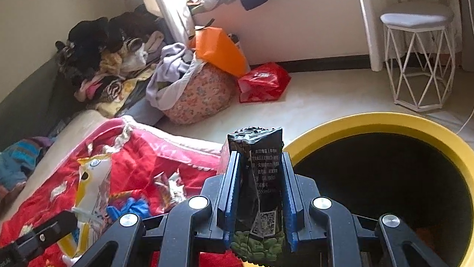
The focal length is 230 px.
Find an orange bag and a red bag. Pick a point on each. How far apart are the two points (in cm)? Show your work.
Orange bag: pixel (215, 47), depth ≈ 144.6 cm
Red bag: pixel (264, 84), depth ≈ 144.6 cm
Offset across the image ≈ 40.7 cm
Depth offset = 144.6 - 144.6 = 0.0 cm
Total distance = sqrt(offset across the image^2 + depth offset^2) = sqrt(40.7^2 + 0.0^2) = 40.7 cm
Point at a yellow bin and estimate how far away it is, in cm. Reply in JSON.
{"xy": [378, 163], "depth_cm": 27.6}
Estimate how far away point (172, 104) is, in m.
1.44
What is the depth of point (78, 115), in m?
1.41
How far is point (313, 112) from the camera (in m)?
1.20
